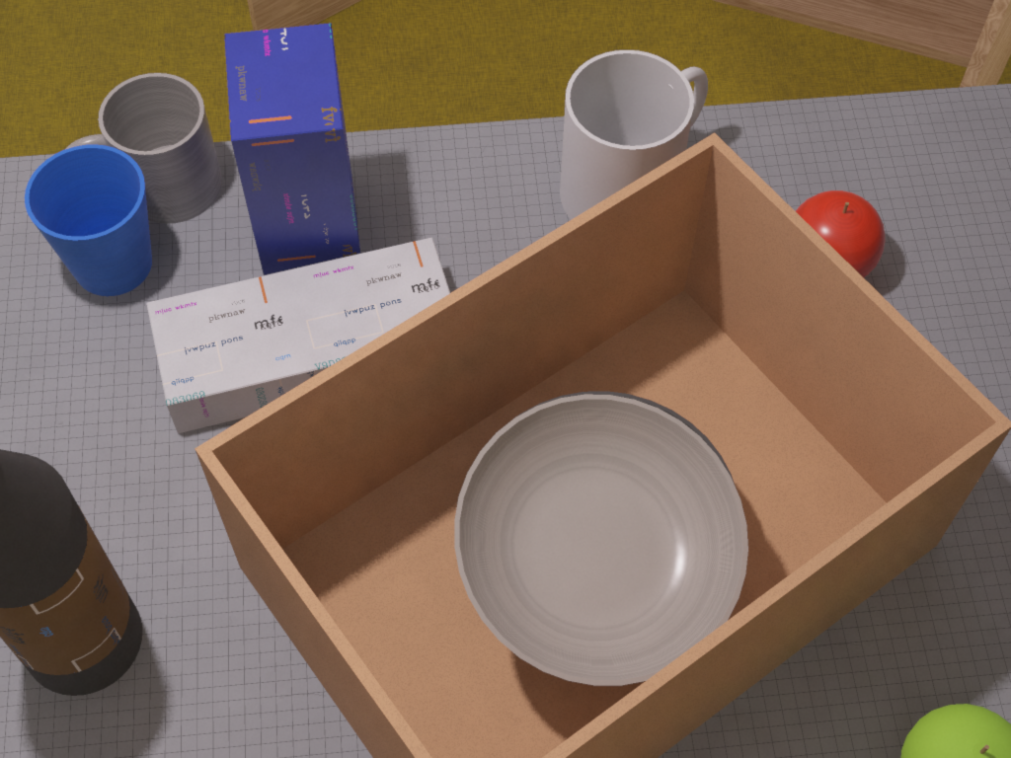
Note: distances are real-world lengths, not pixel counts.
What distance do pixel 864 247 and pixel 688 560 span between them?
10.99 inches

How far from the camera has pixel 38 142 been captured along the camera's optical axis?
1946 millimetres

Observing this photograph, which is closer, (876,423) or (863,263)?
(876,423)

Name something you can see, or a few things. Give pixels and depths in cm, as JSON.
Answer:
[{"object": "bowl", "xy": [600, 539], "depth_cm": 91.8}, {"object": "cup", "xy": [92, 206], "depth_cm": 108.6}]

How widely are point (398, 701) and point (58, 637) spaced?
21.1 cm

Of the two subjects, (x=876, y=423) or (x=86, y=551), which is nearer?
(x=86, y=551)

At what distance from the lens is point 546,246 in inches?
35.61

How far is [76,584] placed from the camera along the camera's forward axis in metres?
0.827

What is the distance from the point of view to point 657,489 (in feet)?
3.048

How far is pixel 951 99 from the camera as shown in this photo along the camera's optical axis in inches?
46.61

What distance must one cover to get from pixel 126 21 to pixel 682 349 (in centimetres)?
127.0

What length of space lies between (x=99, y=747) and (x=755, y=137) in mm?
654

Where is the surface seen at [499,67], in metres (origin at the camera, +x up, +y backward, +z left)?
(0.419, -2.014, 0.009)

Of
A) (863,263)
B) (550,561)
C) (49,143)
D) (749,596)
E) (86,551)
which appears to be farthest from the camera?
(49,143)

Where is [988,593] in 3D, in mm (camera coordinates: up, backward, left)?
(-140, -976, -315)

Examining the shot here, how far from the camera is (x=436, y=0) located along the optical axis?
2074 mm

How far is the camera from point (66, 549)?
2.619 ft

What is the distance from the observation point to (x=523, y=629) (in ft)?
2.894
